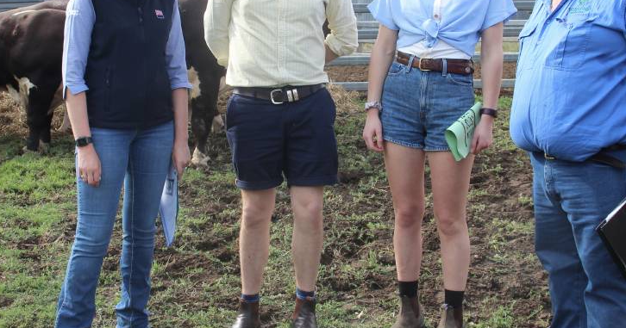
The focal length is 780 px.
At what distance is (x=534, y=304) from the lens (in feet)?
13.2

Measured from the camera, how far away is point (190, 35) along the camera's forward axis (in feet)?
24.3

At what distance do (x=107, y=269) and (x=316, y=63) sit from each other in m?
2.09

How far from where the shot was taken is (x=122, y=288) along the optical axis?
3550 millimetres

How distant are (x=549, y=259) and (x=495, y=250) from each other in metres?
1.65

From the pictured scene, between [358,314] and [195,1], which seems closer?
[358,314]

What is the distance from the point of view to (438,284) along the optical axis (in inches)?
170

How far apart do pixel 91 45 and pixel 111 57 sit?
94 mm

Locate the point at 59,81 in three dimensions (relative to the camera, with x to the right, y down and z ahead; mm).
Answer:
(-2576, -841, 7835)

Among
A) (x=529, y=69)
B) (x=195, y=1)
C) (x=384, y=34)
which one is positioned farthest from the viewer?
(x=195, y=1)

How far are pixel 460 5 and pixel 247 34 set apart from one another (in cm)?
91

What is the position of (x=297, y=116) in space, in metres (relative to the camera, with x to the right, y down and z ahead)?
(-0.07, -0.21, 3.36)

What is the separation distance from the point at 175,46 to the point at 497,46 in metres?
1.40

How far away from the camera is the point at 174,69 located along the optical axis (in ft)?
11.3

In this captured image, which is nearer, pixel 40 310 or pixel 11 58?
pixel 40 310

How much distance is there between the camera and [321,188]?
3.49 m

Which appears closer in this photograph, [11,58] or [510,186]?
[510,186]

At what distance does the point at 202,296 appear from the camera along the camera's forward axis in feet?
14.0

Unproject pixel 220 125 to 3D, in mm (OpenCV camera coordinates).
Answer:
(-985, -412, 8252)

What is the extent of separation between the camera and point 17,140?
853cm

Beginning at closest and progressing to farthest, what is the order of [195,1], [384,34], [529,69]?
1. [529,69]
2. [384,34]
3. [195,1]

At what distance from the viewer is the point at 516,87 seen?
3.09m

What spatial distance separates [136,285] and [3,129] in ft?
20.8
